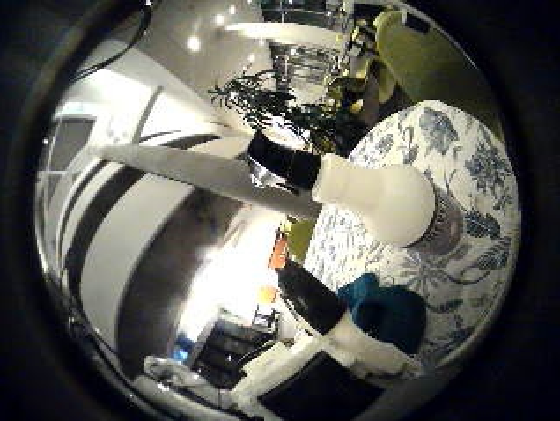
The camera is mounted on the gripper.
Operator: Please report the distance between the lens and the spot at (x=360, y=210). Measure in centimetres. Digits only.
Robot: 10.1
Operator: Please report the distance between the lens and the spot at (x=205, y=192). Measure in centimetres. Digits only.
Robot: 225.2
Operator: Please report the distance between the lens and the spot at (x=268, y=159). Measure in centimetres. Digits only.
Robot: 9.6
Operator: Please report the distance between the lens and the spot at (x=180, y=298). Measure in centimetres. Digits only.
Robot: 211.3
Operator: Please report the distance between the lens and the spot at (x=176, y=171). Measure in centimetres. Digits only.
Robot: 189.5
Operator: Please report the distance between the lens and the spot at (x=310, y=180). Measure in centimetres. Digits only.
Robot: 10.2
